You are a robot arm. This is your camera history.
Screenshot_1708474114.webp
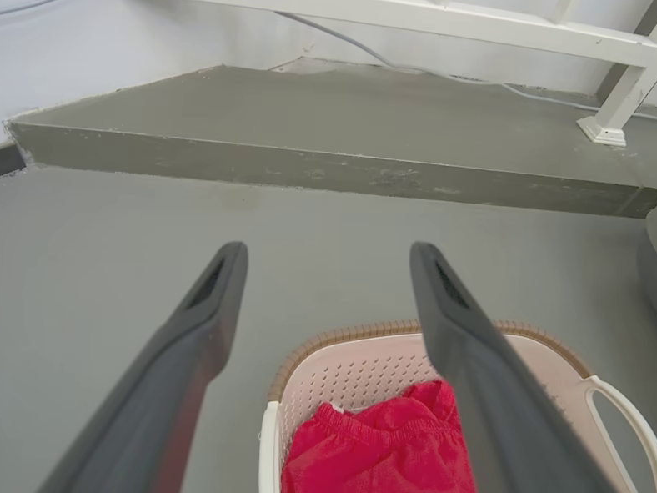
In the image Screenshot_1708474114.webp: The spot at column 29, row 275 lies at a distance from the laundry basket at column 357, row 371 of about 40.6 cm.
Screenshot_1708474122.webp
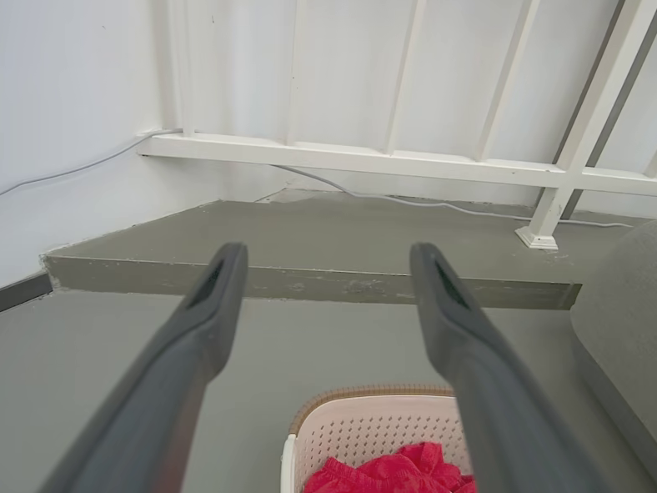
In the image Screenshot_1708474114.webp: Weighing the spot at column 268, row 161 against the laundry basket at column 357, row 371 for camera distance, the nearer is the laundry basket at column 357, row 371.
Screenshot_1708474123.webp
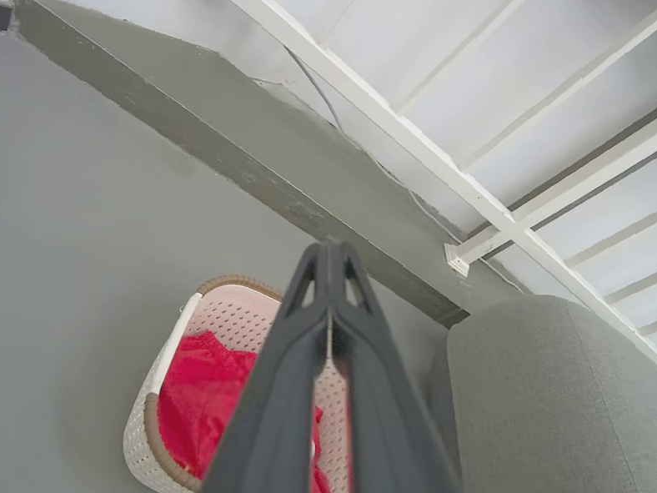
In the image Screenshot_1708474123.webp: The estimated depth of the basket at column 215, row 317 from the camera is 50.9 cm.
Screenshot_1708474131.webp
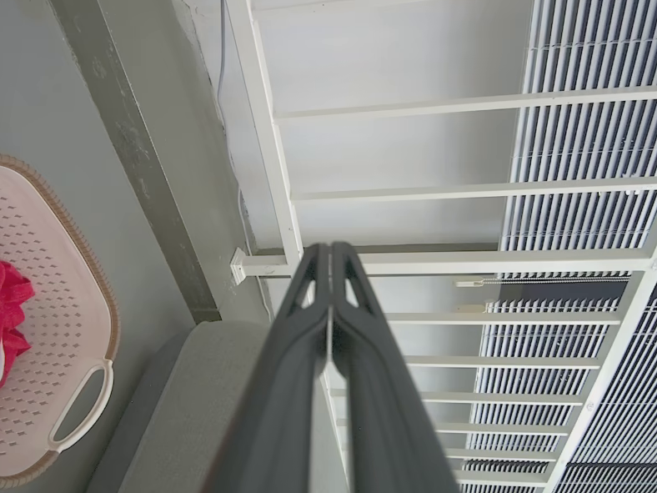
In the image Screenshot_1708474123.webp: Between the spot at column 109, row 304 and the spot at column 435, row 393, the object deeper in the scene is the spot at column 435, row 393.
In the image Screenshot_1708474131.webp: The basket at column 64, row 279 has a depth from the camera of 46.7 cm.
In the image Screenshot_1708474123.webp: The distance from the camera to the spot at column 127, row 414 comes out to 44.0 cm.
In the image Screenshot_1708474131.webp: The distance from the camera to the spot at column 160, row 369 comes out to 69.8 cm.
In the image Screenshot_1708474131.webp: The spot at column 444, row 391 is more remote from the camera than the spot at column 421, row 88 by 46.3 cm.
